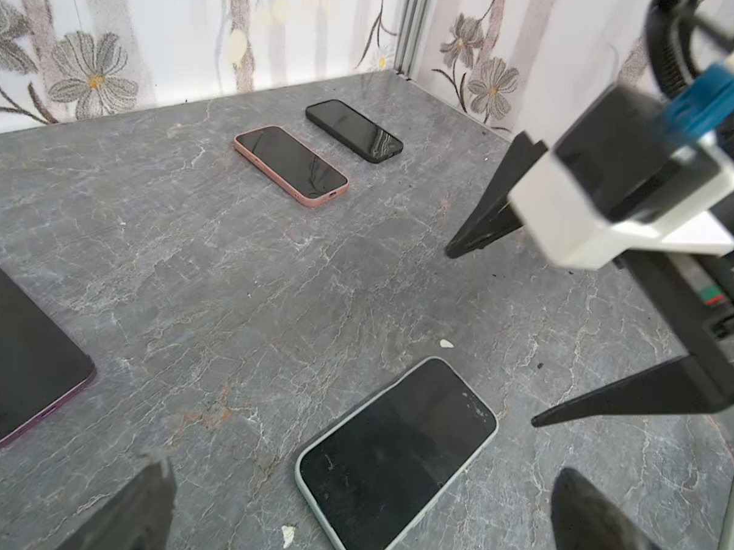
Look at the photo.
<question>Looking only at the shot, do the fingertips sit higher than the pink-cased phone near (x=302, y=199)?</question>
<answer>nope</answer>
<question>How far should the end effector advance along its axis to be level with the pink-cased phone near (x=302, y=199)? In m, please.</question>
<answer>0.378 m</answer>
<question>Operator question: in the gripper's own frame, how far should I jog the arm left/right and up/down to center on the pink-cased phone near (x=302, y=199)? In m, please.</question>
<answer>left by 0.063 m; down by 0.073 m</answer>
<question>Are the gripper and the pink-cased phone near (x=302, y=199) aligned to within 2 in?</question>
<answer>nope</answer>
